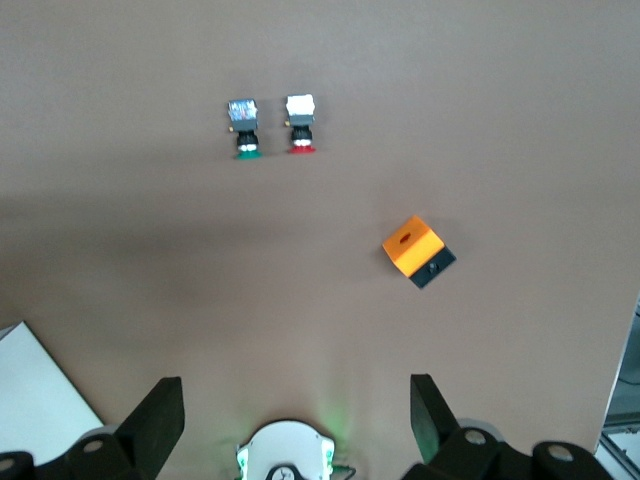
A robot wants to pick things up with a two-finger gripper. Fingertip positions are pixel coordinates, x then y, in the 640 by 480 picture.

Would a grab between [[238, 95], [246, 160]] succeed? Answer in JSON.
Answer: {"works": true}

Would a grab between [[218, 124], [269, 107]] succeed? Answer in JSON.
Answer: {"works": true}

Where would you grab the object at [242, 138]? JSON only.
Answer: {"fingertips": [[225, 130], [266, 127]]}

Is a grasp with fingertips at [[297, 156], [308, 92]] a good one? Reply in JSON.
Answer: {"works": true}

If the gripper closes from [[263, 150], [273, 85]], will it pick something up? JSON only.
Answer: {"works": false, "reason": "misses"}

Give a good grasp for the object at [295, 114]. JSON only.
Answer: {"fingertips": [[282, 125], [319, 123]]}

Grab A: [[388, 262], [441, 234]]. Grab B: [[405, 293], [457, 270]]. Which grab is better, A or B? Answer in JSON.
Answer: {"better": "A", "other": "slips"}

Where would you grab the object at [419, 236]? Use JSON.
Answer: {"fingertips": [[397, 273], [442, 233]]}

